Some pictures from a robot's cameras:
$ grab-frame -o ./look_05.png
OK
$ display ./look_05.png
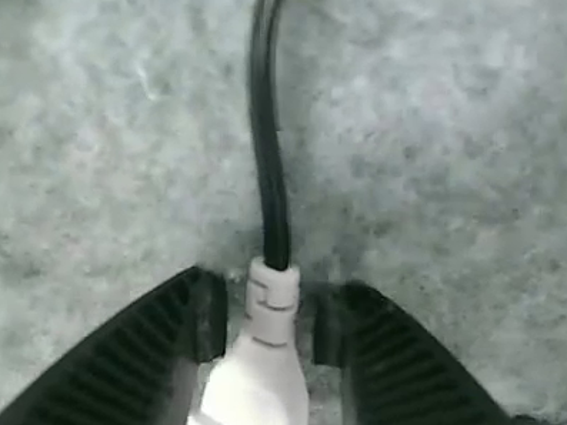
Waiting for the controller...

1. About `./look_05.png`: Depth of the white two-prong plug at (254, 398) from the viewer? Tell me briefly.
It's roughly 12.8 centimetres from the lens.
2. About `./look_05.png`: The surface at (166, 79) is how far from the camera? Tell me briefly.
It's about 11.5 centimetres away.
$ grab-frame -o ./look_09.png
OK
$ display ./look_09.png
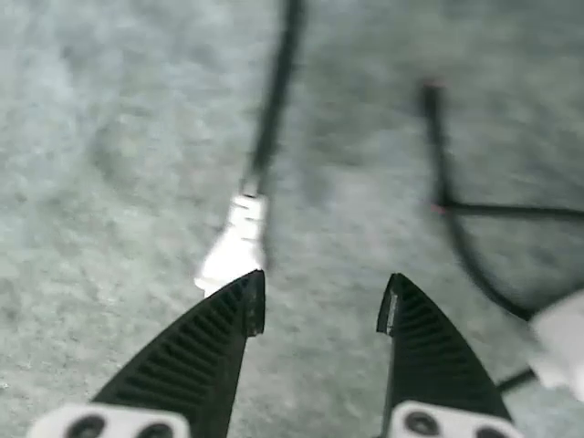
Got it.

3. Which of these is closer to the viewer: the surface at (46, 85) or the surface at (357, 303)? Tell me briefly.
The surface at (46, 85) is in front.
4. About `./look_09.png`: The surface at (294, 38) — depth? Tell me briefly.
It's about 11.4 centimetres away.
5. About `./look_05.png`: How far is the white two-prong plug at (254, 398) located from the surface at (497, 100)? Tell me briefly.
Approximately 7.2 centimetres.
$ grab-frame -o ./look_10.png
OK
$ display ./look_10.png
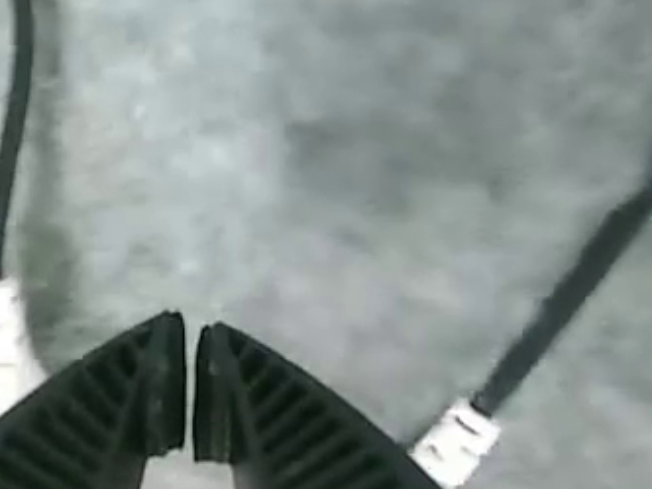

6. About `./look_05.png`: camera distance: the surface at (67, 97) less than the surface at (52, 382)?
No.
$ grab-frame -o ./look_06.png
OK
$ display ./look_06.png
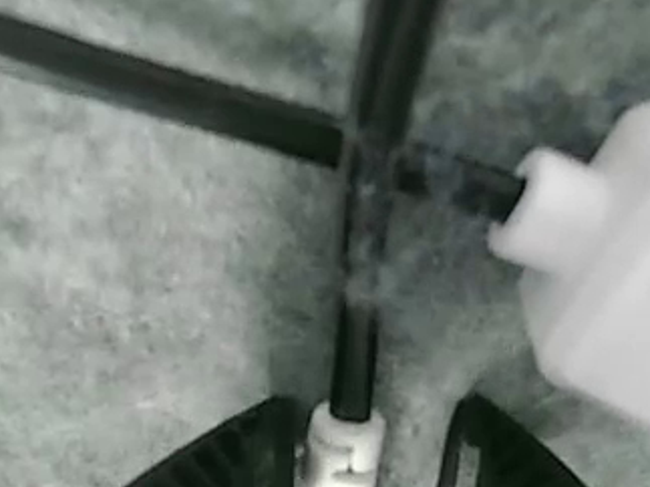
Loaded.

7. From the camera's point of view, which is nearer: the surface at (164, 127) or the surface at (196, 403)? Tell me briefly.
That's the surface at (164, 127).
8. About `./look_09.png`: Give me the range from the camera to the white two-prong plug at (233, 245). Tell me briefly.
Roughly 15.2 centimetres from the viewpoint.
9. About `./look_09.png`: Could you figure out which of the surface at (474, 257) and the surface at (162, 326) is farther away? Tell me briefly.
The surface at (162, 326) is more distant.
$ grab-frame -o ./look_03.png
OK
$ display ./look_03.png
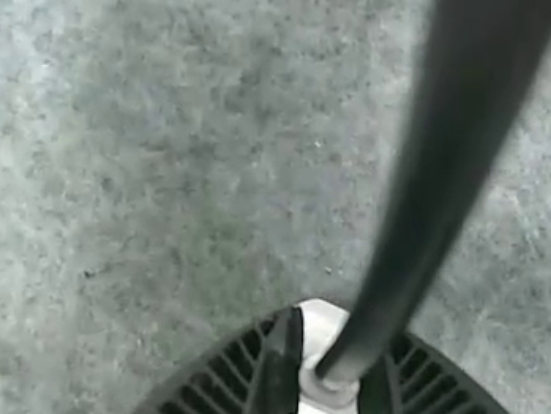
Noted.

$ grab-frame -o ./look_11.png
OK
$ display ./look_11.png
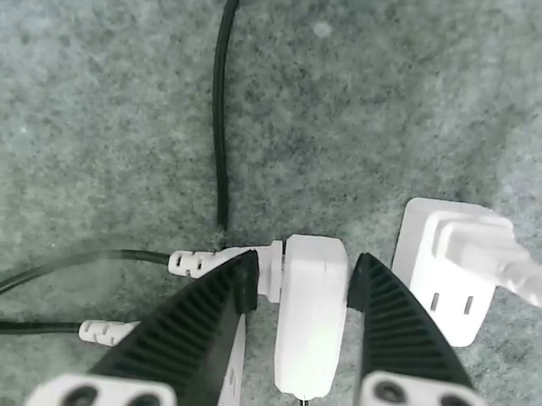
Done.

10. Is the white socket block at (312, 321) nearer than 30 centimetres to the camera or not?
Yes.
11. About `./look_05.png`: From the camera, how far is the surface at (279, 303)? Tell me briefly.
It's about 11.9 centimetres away.
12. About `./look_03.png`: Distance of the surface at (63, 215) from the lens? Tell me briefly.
About 22.0 centimetres.
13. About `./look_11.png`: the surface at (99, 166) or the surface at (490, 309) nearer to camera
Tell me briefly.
The surface at (99, 166) is closer to the camera.
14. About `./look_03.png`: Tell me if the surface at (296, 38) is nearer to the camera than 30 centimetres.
Yes.
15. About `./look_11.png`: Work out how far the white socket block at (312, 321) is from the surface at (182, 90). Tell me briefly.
My estimate is 8.6 centimetres.
